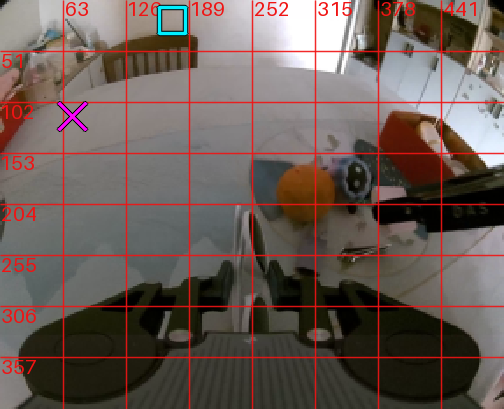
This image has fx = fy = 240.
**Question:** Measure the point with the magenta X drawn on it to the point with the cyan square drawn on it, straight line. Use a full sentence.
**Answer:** In the real scene, the point with the magenta X drawn on it and the point with the cyan square drawn on it are separated by 32.4 inches, point to point.

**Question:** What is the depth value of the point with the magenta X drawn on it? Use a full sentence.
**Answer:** Seen from the camera, the point with the magenta X drawn on it lies at a depth of 13.9 inches.

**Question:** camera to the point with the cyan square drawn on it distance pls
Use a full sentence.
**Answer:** The camera sees the point with the cyan square drawn on it at a depth of 31.3 inches.

